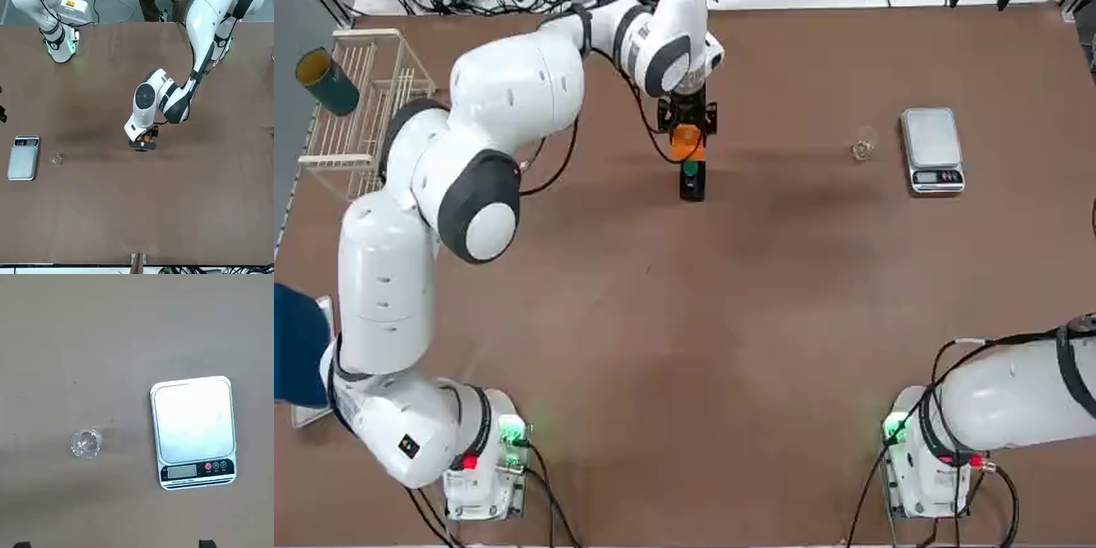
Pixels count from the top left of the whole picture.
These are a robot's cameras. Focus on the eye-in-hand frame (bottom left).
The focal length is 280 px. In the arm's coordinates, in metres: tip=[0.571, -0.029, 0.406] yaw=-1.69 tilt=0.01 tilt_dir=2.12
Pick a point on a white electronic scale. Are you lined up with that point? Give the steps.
White electronic scale: at (193, 431)
Going straight down, the gripper lands at: (131, 446)
Gap right in the image ≈ 0.113 m
Gap up in the image ≈ 0.030 m
Image right, in the arm's axes = (cos(yaw), sin(yaw)) = (cos(-1.69), sin(-1.69)) = (-0.119, -0.993)
Image up, in the arm's axes = (-sin(yaw), cos(yaw)) = (0.993, -0.119)
Move = gap right × image right + gap up × image up = 0.113 × (-0.119, -0.993) + 0.030 × (0.993, -0.119) = (0.016, -0.116) m
Goal = tip + move = (0.571, -0.029) + (0.016, -0.116) = (0.587, -0.145) m
Length of the move = √(0.016² + (-0.116)²) = 0.117 m
Lined up (within 0.02 m)? 0.117 ≥ 0.02, so no
